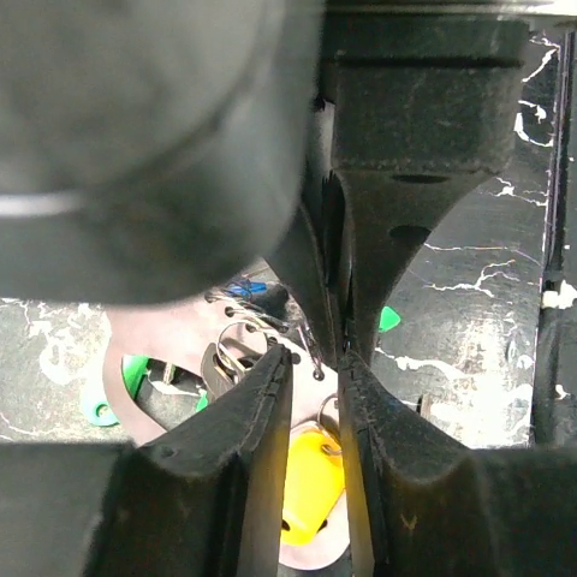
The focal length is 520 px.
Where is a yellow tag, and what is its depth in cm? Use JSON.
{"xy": [315, 481], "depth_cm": 17.9}
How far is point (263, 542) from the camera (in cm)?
9.5
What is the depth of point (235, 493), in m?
0.063
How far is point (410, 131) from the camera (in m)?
0.061
